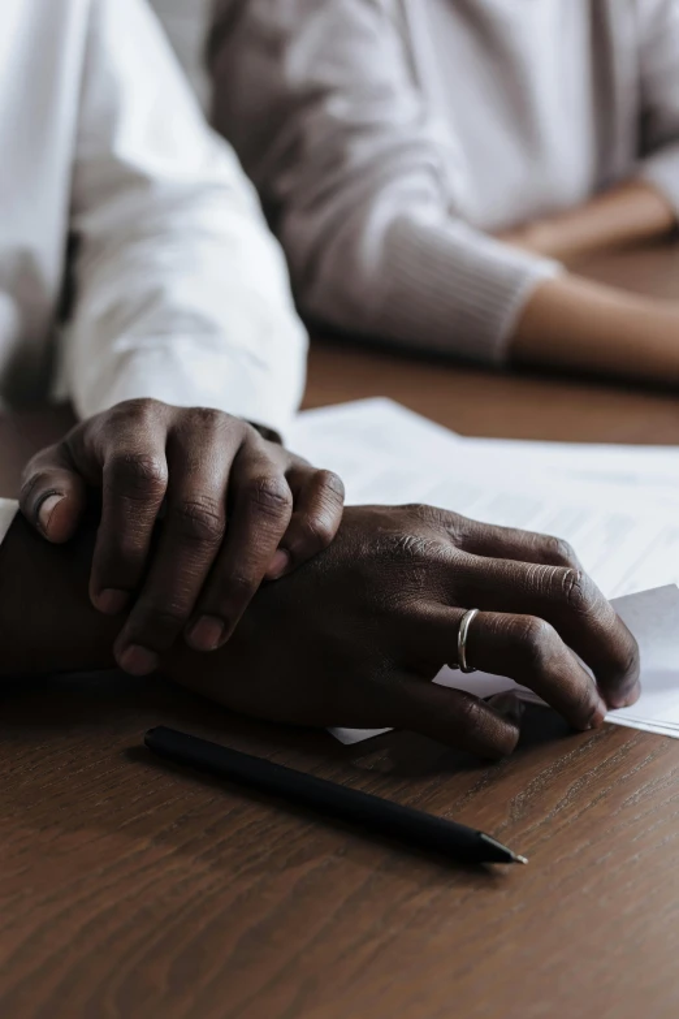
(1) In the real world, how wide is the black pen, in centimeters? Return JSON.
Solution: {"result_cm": 1.0}
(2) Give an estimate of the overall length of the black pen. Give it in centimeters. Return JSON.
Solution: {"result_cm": 12.8}
